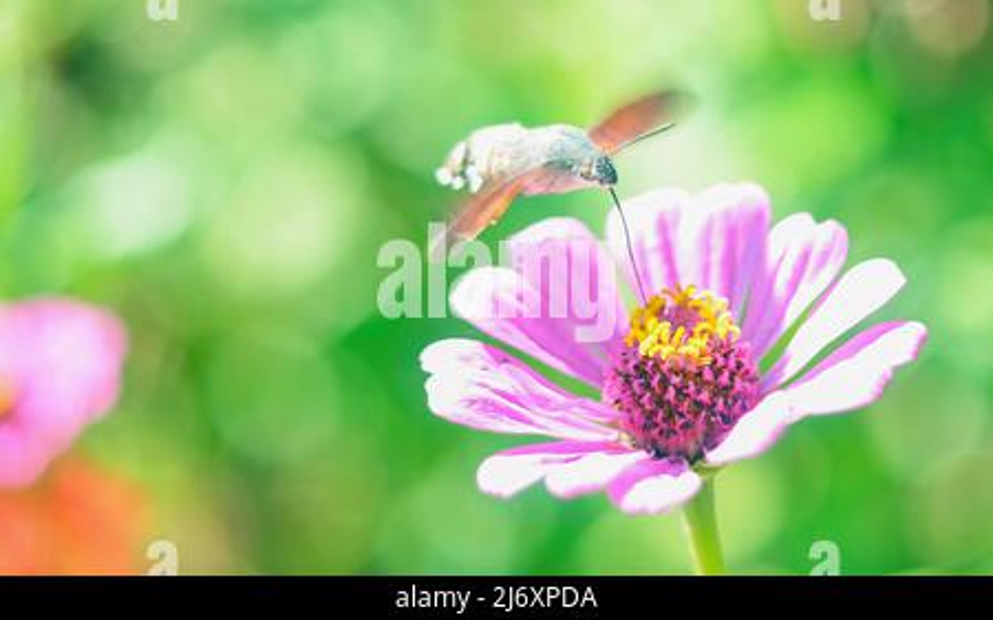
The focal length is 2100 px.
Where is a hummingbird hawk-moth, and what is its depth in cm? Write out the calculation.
Pixel: (541, 162)
Edge pixels: (431, 241), (685, 98)
Apparent span = √((685 − 431)² + (241 − 98)²) = 291 px
Actual span ≈ 3.7 cm
Distance from the camera = focal length × actual span / apparent span = 2100 × 3.7 / 291 = 26.7 cm
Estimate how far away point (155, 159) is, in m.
0.34
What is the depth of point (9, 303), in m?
0.32
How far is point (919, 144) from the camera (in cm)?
33.0
